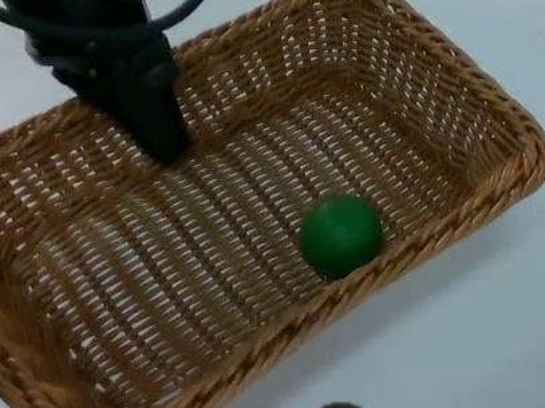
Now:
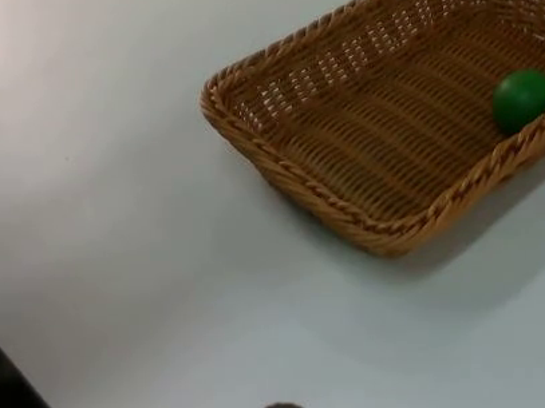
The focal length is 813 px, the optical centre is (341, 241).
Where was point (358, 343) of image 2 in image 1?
out of view
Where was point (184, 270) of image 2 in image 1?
out of view
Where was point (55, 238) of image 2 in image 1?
out of view
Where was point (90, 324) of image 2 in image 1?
out of view
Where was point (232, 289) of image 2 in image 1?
out of view
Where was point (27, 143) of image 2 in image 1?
out of view
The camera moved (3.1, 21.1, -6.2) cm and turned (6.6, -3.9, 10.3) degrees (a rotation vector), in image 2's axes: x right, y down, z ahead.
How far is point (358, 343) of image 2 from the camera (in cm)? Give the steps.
Same point in image 1: out of view, so can't triangulate
Estimated depth ≈ 46.7 cm
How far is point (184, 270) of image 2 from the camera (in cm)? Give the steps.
Same point in image 1: out of view, so can't triangulate
Estimated depth ≈ 51.2 cm
